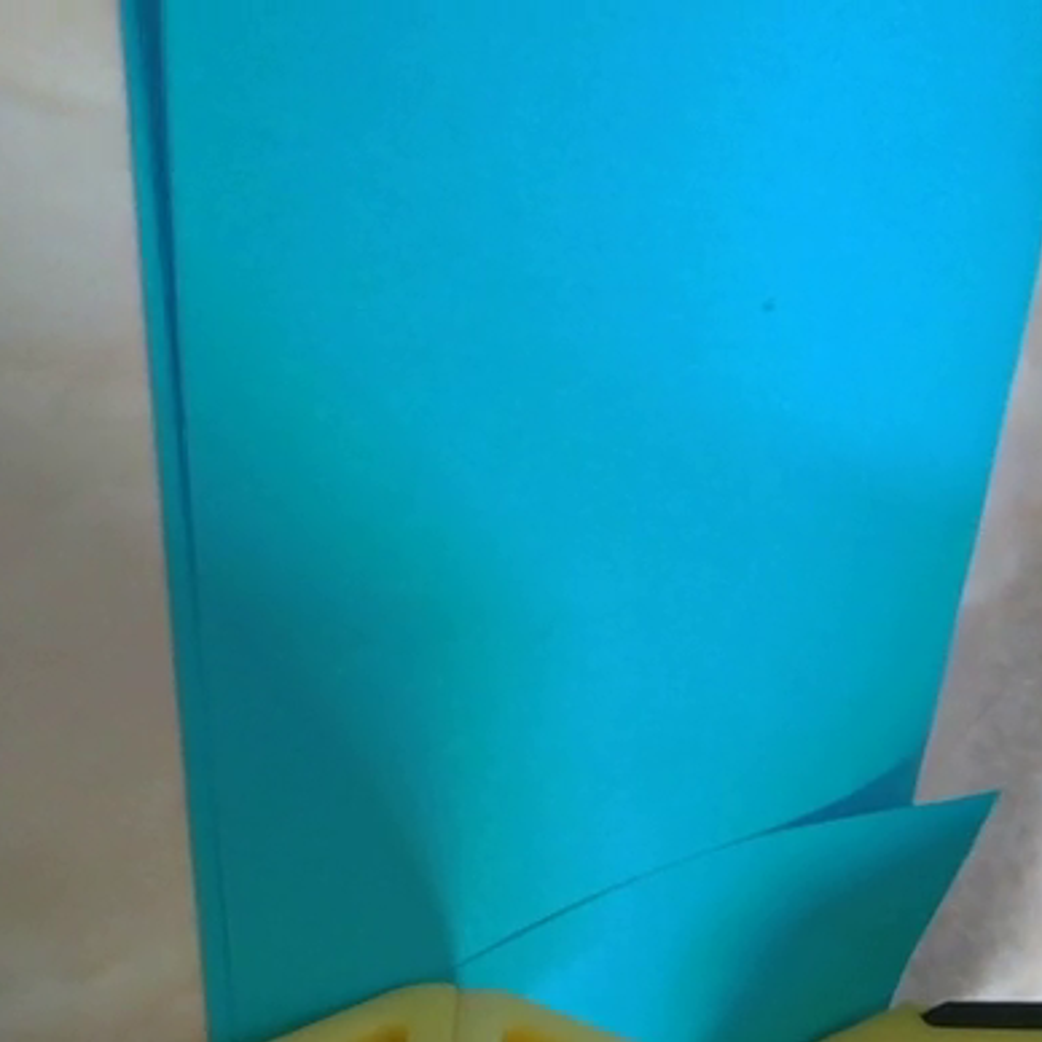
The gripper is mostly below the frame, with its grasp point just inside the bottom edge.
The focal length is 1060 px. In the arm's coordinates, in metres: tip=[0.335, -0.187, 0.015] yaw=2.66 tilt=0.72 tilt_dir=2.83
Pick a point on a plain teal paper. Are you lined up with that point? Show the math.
Plain teal paper: at (723, 965)
Spot straight below the gripper: (440, 1027)
Error right in the image ~ 0.042 m
Error up in the image ~ -0.012 m, ignoring height (the point only appears above the landing spot because of the viewpoint)
Image right, in the arm's axes = (cos(yaw), sin(yaw)) = (cos(2.66), sin(2.66)) = (-0.886, 0.463)
Image up, in the arm's axes = (-sin(yaw), cos(yaw)) = (-0.463, -0.886)
Move = error right * image right + error up * image up = 0.042 * (-0.886, 0.463) + (-0.012) * (-0.463, -0.886) = (-0.032, 0.030) m
New position = tip + move = (0.335, -0.187) + (-0.032, 0.030) = (0.303, -0.157) m
Length of the move = sqrt((-0.032)**2 + 0.030**2) = 0.044 m
Lined up (within 0.02 m)? 0.044 >= 0.02, so no
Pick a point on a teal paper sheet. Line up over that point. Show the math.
Teal paper sheet: at (586, 328)
Spot straight below the gripper: (440, 1027)
Error right in the image ~ 0.014 m
Error up in the image ~ 0.060 m
Image right, in the arm's axes = (cos(yaw), sin(yaw)) = (cos(2.66), sin(2.66)) = (-0.886, 0.463)
Image up, in the arm's axes = (-sin(yaw), cos(yaw)) = (-0.463, -0.886)
Move = error right * image right + error up * image up = 0.014 * (-0.886, 0.463) + 0.060 * (-0.463, -0.886) = (-0.040, -0.047) m
New position = tip + move = (0.335, -0.187) + (-0.040, -0.047) = (0.295, -0.234) m
Length of the move = sqrt((-0.040)**2 + (-0.047)**2) = 0.062 m
Lined up to begin with (within 0.02 m)? 0.062 >= 0.02, so no
